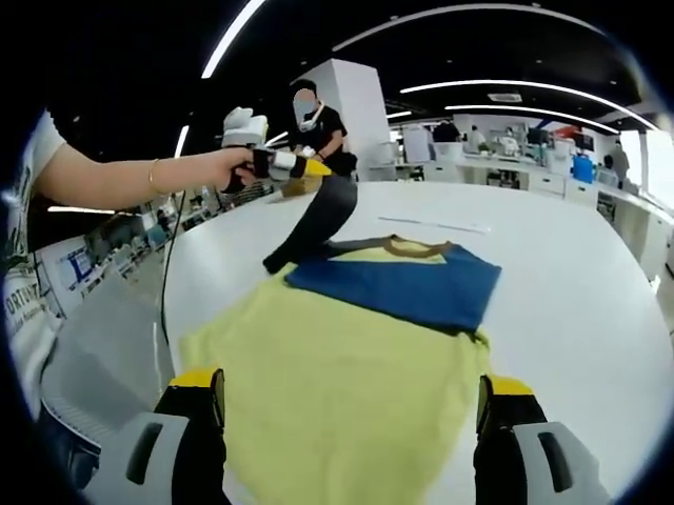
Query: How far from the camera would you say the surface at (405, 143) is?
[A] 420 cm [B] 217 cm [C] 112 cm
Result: [B]
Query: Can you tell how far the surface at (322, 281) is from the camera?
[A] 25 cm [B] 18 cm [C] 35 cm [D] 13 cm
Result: [C]
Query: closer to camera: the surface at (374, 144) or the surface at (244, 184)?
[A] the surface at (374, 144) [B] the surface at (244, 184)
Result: [B]
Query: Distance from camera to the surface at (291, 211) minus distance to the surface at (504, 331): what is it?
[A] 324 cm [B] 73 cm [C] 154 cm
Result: [B]
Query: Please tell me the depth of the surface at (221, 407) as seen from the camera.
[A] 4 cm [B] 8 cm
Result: [B]
